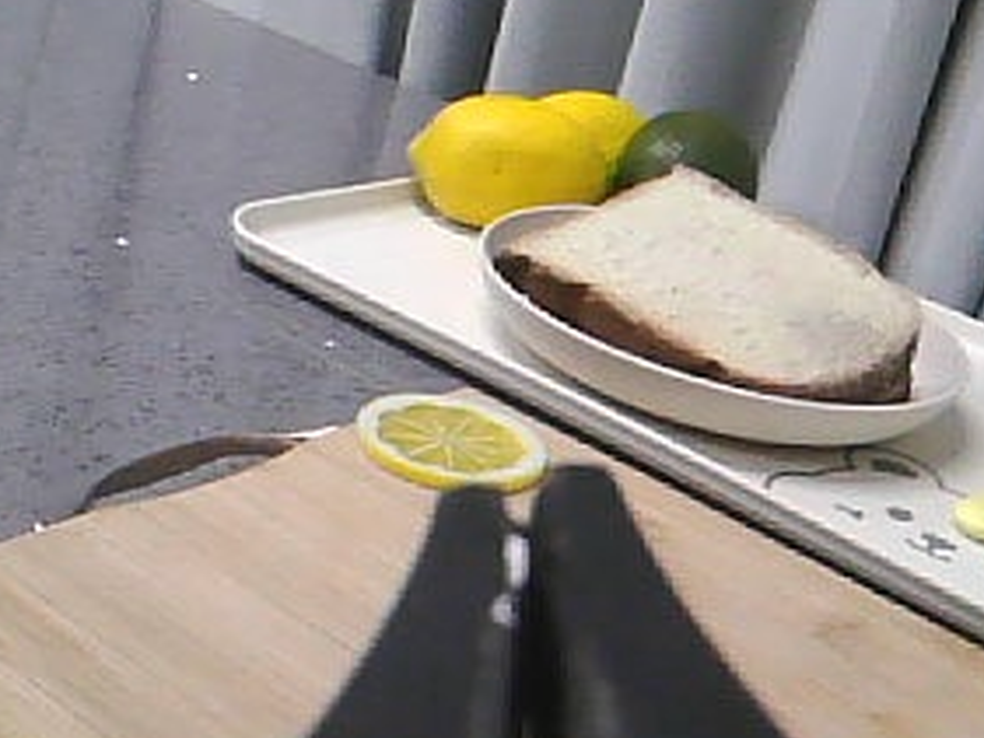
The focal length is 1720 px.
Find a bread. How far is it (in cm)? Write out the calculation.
Pixel: (688, 278)
Opposite edges: (568, 217), (909, 381)
Span in the image = √((909 - 568)² + (381 - 217)²) = 378 px
Real span ≈ 14.2 cm
Distance from the camera = focal length · real span / span in the image = 1720 · 14.2 / 378 = 64.6 cm
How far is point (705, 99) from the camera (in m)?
0.93
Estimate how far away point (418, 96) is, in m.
1.00
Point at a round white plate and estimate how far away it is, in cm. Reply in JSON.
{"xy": [688, 400], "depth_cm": 58.7}
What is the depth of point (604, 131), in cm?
80.6
